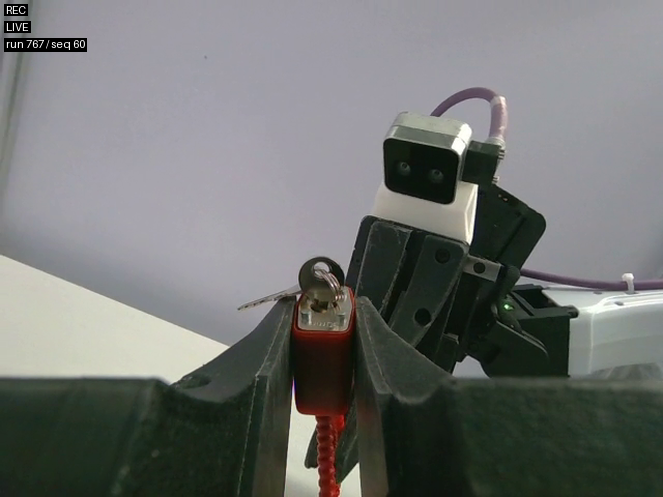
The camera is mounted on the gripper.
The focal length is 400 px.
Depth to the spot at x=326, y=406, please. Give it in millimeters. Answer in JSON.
{"result_mm": 123}
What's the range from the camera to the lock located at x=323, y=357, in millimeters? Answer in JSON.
{"result_mm": 116}
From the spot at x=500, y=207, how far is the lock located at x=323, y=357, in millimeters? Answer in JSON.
{"result_mm": 202}
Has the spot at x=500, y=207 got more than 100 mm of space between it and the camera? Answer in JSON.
{"result": true}
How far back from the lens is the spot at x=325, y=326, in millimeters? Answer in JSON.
{"result_mm": 114}
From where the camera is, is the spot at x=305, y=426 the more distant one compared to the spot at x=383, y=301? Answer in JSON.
{"result": true}
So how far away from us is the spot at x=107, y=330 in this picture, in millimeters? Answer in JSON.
{"result_mm": 536}
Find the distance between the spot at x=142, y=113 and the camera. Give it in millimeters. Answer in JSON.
{"result_mm": 581}
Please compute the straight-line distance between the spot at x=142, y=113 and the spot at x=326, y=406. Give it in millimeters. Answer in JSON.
{"result_mm": 591}
